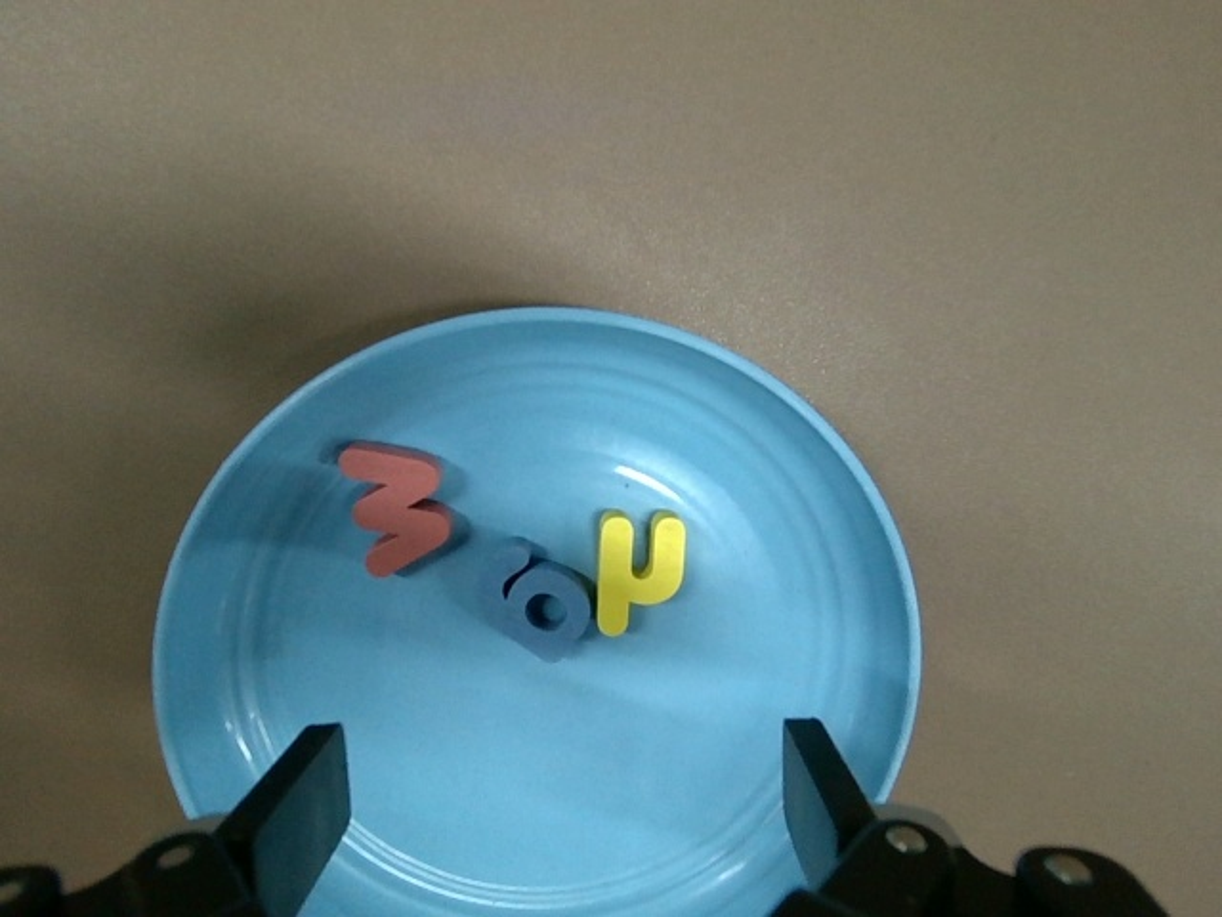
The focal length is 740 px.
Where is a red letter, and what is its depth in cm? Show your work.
Pixel: (394, 509)
Edges: (385, 445), (418, 563)
Apparent size = sqrt((418 - 385)**2 + (563 - 445)**2) = 123 px
Actual size ~ 3.2 cm
Depth = focal length * actual size / apparent size = 740 * 3.2 / 123 = 19.3 cm
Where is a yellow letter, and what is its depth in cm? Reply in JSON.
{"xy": [615, 585], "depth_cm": 19.8}
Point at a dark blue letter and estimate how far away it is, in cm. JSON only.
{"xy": [535, 604], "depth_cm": 20.2}
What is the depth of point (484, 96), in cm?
18.4
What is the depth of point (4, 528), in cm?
19.2
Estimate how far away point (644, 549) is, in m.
0.203
